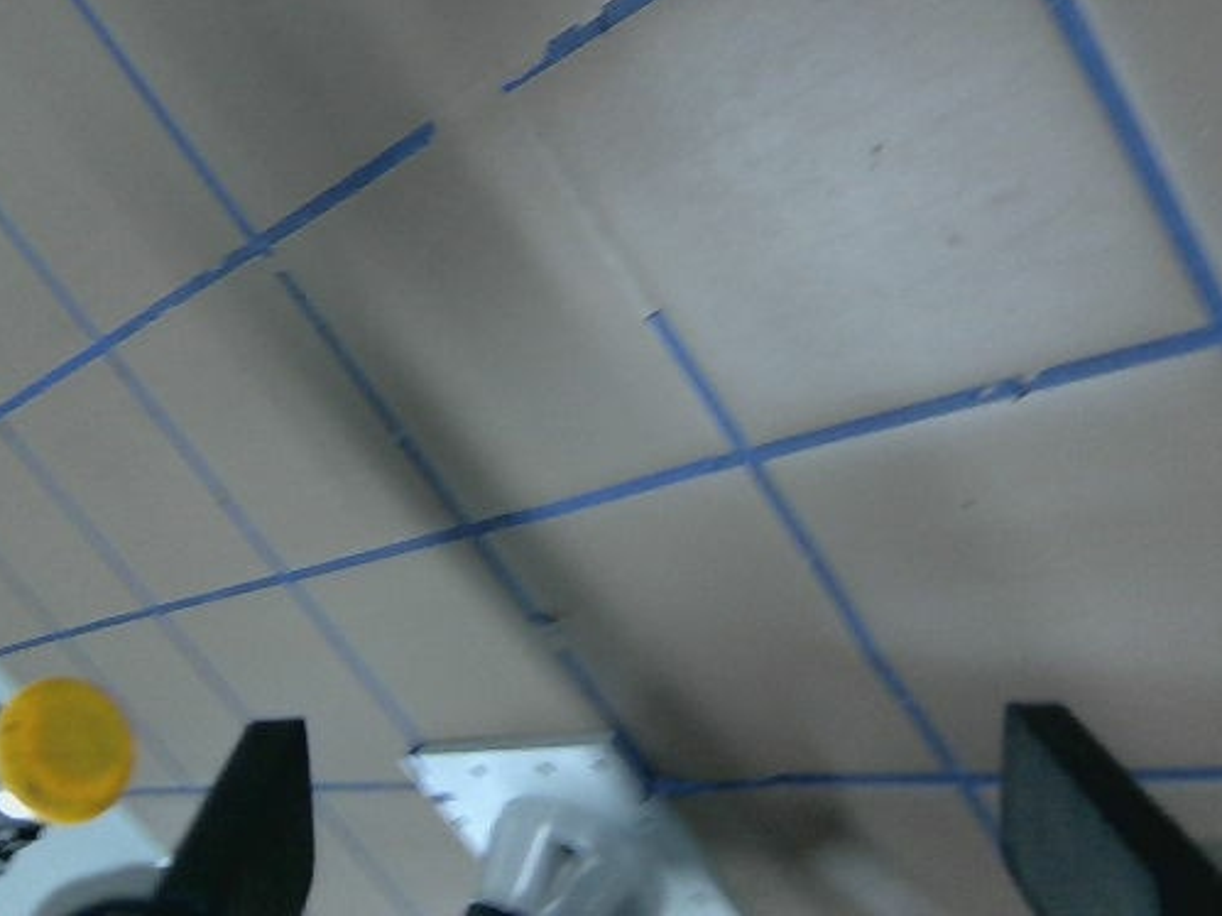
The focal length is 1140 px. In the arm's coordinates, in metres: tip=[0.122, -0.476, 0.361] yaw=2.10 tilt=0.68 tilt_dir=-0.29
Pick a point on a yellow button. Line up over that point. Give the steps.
Yellow button: at (62, 750)
Where the gripper would land: (1083, 23)
Error right in the image ≈ -0.228 m
Error up in the image ≈ -0.178 m
Image right, in the arm's axes = (cos(yaw), sin(yaw)) = (cos(2.10), sin(2.10)) = (-0.505, 0.863)
Image up, in the arm's axes = (-sin(yaw), cos(yaw)) = (-0.863, -0.505)
Move = error right * image right + error up * image up = -0.228 * (-0.505, 0.863) + (-0.178) * (-0.863, -0.505) = (0.269, -0.107) m
Target = tip + move = (0.122, -0.476) + (0.269, -0.107) = (0.391, -0.583) m
Length of the move = sqrt(0.269^2 + (-0.107)^2) = 0.289 m
Lined up to begin with (within 0.02 m)? 0.289 >= 0.02, so no
